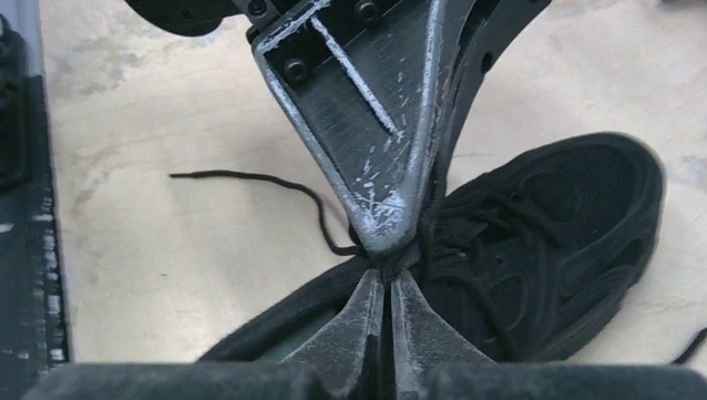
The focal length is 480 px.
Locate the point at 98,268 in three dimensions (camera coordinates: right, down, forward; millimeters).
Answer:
(-166, 45, 325)

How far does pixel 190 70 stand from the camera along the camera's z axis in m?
0.424

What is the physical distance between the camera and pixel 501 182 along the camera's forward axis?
0.752 feet

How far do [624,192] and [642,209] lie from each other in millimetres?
11

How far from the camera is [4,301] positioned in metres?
0.318

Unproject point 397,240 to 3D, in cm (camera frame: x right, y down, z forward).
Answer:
(1.2, 1.1, 12.5)

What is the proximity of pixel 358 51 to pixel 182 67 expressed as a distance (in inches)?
12.40

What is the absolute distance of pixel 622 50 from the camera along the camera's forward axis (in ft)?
1.148

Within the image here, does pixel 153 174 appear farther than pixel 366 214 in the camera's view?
Yes

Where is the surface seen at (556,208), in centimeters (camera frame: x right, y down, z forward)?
(9.0, 0.4, 20.7)

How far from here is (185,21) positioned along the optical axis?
0.254 m

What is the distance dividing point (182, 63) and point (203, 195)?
0.150 meters

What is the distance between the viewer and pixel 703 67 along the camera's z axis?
0.328 meters

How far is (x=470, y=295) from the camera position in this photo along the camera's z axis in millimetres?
167

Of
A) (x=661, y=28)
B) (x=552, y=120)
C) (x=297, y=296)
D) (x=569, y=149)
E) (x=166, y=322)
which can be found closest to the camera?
(x=297, y=296)

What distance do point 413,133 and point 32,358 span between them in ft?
0.925

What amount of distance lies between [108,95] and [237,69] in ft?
0.369

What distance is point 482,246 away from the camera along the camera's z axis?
18.5cm

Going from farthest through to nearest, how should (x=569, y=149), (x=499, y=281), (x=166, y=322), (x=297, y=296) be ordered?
1. (x=166, y=322)
2. (x=569, y=149)
3. (x=297, y=296)
4. (x=499, y=281)

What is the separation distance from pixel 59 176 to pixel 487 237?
13.13 inches

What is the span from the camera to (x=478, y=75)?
0.526 ft

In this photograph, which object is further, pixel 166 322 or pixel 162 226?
pixel 162 226

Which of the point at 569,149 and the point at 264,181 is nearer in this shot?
the point at 569,149
